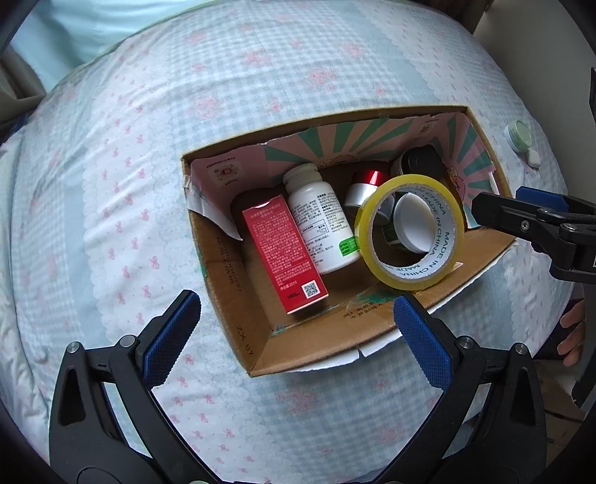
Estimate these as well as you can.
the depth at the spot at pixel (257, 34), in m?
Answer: 0.298 m.
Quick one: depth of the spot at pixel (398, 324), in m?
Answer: 0.103 m.
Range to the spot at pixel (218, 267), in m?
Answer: 0.163 m.
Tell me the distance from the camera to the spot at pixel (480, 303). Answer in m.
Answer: 0.249 m.
